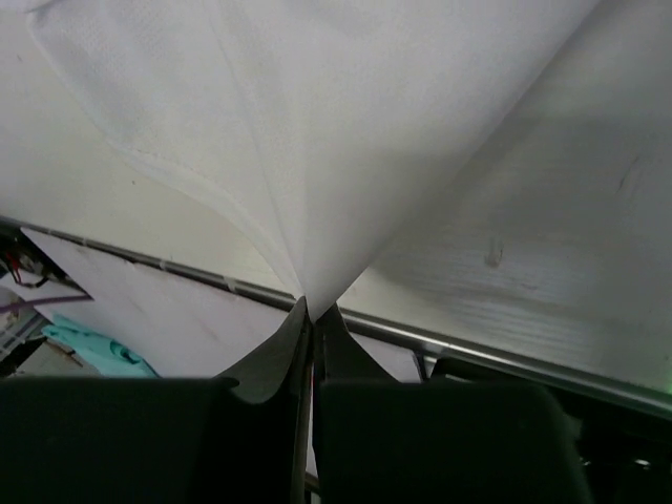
The estimated depth of the spot at (531, 376) from the camera is 17.8 cm.
For the spot at (38, 242) versus the spot at (339, 375), the deeper object is the spot at (38, 242).
The spot at (8, 175) is at a depth of 29.9 cm.
